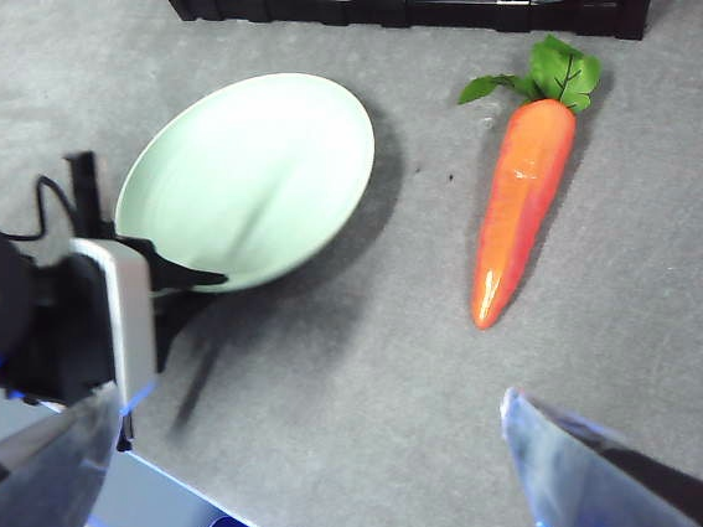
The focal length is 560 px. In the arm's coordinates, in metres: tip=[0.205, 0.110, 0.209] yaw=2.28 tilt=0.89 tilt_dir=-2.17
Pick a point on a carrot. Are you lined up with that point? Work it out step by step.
Carrot: at (520, 205)
Spot straight below the gripper: (426, 506)
Offset right in the picture ≈ 0.072 m
Offset up in the picture ≈ 0.156 m
Picture right, in the arm's axes = (cos(yaw), sin(yaw)) = (cos(2.28), sin(2.28)) = (-0.651, 0.759)
Picture up, in the arm's axes = (-sin(yaw), cos(yaw)) = (-0.759, -0.651)
Move = offset right · picture right + offset up · picture up = 0.072 · (-0.651, 0.759) + 0.156 · (-0.759, -0.651) = (-0.165, -0.047) m
New position = tip + move = (0.205, 0.110) + (-0.165, -0.047) = (0.040, 0.063) m
Distance to move = √((-0.165)² + (-0.047)²) = 0.172 m
Lined up (within 0.02 m)? 0.172 ≥ 0.02, so no
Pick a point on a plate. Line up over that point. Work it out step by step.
Plate: at (258, 168)
Spot straight below the gripper: (426, 506)
Offset right in the picture ≈ -0.106 m
Offset up in the picture ≈ 0.248 m
Picture right, in the arm's axes = (cos(yaw), sin(yaw)) = (cos(2.28), sin(2.28)) = (-0.651, 0.759)
Picture up, in the arm's axes = (-sin(yaw), cos(yaw)) = (-0.759, -0.651)
Move = offset right · picture right + offset up · picture up = -0.106 · (-0.651, 0.759) + 0.248 · (-0.759, -0.651) = (-0.119, -0.242) m
New position = tip + move = (0.205, 0.110) + (-0.119, -0.242) = (0.086, -0.132) m
Distance to move = √((-0.119)² + (-0.242)²) = 0.270 m
Lined up already (within 0.02 m)? 0.270 ≥ 0.02, so no
